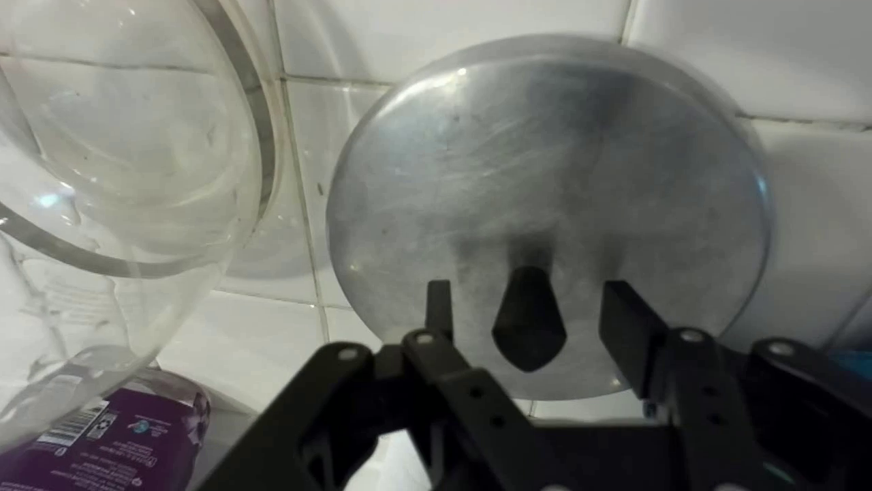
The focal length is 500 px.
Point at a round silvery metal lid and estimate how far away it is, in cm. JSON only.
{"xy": [552, 154], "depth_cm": 15.3}
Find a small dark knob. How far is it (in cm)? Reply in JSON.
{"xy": [528, 333], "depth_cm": 15.4}
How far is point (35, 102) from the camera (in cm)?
19.2
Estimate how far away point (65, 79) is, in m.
0.184
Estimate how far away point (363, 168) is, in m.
0.167
